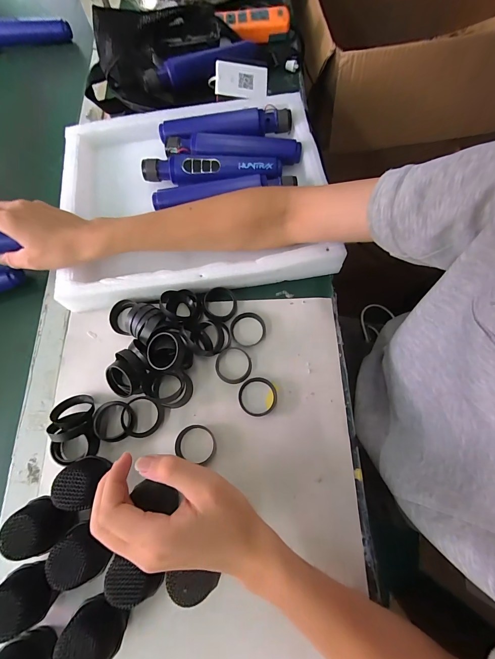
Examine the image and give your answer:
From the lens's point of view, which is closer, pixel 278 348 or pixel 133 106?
pixel 278 348

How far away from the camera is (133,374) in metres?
0.34

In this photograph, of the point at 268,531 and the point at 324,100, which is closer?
the point at 268,531

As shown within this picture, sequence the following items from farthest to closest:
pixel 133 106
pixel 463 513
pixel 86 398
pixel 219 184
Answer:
1. pixel 133 106
2. pixel 219 184
3. pixel 86 398
4. pixel 463 513

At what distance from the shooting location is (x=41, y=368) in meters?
0.36

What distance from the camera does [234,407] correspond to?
342 mm

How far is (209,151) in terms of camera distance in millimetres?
413

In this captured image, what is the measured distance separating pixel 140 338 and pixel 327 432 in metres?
0.24

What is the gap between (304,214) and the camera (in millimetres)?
333

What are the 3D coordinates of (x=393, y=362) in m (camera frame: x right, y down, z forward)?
(0.190, 0.043, 0.385)

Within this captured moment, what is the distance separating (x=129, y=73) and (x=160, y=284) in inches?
16.49

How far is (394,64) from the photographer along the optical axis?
0.53 metres

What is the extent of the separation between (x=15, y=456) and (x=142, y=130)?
0.47 meters

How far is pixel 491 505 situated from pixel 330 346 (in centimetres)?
20.8

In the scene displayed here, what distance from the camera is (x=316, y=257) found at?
35.9 centimetres

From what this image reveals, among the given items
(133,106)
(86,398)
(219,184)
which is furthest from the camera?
(133,106)

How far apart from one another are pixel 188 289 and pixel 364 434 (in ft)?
0.99

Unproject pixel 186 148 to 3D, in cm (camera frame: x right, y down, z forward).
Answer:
(-8.6, -25.4, 41.4)

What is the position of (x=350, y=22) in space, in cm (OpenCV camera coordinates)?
(26.9, -80.4, 77.2)

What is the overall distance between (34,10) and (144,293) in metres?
1.00

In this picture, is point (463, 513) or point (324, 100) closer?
point (463, 513)

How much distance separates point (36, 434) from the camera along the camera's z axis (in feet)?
1.13

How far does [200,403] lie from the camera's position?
1.137 ft
